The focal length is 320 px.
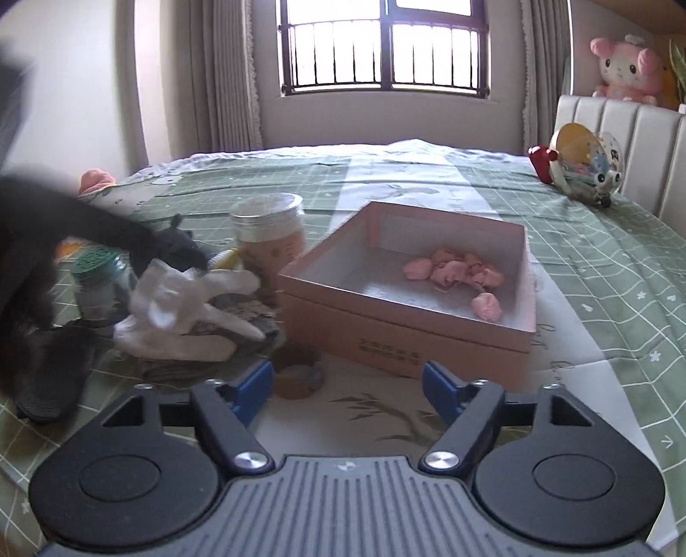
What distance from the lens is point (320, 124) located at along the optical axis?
1.97 m

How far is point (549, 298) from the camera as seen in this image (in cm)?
30.7

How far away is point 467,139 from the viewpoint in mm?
1887

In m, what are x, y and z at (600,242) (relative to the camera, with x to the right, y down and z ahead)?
(0.437, -0.066, 0.424)

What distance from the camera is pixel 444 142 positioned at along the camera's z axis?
6.317ft

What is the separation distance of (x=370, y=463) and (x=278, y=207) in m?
0.28

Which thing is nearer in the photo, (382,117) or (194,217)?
(194,217)

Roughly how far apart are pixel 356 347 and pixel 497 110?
7.012 ft

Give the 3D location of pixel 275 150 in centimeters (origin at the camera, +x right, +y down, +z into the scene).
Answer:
(-27.1, -51.7, 122.7)

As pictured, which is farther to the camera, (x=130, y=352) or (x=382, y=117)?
(x=382, y=117)

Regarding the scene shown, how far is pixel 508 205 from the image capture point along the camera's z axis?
0.58 meters

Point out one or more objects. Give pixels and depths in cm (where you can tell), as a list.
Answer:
- shallow pink cardboard box (403,334): 21.7 cm
- padded beige headboard (625,139)
- small brownish ring (297,378)
- green checked bedspread (604,264): 36.4 cm
- metal lid (267,206): 30.6 cm

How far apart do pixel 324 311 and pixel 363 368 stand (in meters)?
0.06

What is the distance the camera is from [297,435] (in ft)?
0.65

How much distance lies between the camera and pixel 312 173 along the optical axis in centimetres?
80.8

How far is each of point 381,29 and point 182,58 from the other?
1315 millimetres

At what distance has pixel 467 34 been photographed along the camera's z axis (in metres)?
1.58

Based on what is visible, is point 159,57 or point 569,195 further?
point 159,57
